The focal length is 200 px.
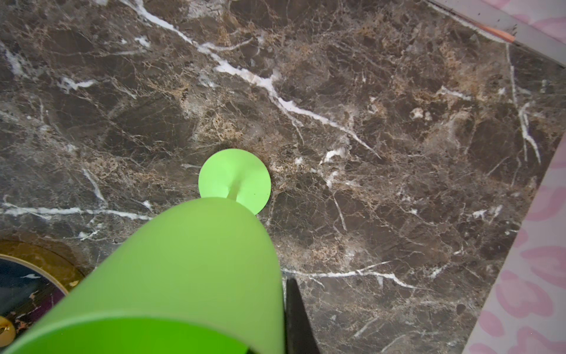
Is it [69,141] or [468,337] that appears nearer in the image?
[69,141]

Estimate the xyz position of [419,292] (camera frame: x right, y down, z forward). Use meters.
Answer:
(0.190, 0.147, 0.272)

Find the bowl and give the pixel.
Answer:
(189, 269)

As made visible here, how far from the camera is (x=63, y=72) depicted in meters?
0.18

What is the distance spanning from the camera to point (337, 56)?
0.20 metres

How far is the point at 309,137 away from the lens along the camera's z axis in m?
0.21

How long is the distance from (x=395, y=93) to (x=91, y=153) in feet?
1.04

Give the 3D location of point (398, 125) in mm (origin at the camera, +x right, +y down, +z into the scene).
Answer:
(133, -56, 224)

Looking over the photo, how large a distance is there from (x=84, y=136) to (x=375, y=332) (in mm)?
407

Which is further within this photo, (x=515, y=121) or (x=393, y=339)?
(x=393, y=339)

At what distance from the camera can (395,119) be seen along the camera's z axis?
22.2 cm

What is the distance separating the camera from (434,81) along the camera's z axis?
221 mm

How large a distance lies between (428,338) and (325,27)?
16.16 inches

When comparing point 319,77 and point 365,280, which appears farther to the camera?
point 365,280

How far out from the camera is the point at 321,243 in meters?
0.24

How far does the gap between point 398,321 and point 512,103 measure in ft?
0.97

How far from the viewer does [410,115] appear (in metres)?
0.22

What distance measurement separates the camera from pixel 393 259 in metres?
0.26
